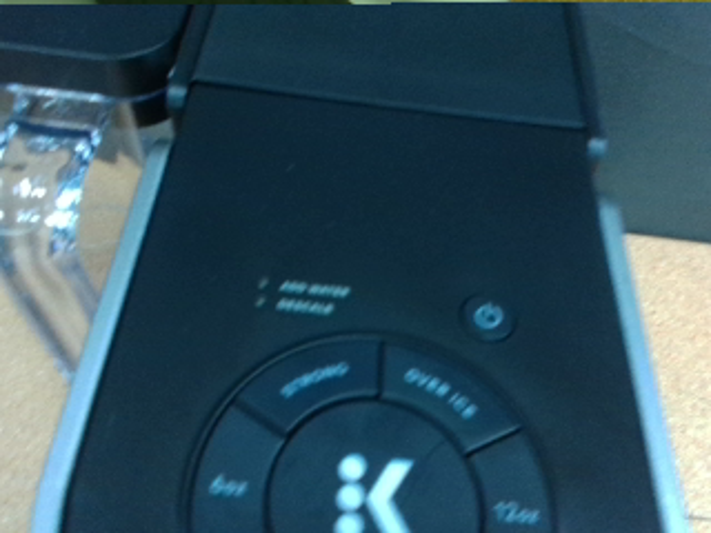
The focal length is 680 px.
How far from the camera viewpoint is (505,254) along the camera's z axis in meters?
0.160

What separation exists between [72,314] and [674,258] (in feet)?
1.584

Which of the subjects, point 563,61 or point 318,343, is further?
point 563,61

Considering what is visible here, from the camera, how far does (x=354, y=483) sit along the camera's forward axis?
12.5 cm

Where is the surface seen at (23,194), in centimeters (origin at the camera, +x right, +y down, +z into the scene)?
(-10.0, -2.1, 20.0)

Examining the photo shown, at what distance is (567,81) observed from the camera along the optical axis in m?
0.199

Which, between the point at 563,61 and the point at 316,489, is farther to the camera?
the point at 563,61

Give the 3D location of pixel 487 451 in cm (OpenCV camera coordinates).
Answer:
(2.3, 3.6, 13.2)

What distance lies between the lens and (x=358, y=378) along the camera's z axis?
0.450ft

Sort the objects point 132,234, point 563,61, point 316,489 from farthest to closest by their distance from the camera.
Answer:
point 563,61 > point 132,234 > point 316,489

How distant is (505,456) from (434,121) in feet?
0.302

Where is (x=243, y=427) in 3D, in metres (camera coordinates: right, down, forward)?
(-0.023, 0.031, 0.129)

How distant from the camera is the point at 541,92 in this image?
195mm

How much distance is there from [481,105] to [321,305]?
80 millimetres

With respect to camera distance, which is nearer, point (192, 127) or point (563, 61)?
point (192, 127)

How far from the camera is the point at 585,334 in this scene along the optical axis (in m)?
0.150

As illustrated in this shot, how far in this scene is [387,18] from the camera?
0.207 metres

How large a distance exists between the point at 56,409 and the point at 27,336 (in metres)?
0.060

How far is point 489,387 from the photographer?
0.458 feet

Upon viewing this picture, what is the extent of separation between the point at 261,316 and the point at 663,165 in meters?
0.429

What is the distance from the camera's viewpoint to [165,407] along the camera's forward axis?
0.131m

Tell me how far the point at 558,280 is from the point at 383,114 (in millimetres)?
65

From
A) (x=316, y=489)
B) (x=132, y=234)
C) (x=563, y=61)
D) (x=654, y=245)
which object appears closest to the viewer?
(x=316, y=489)
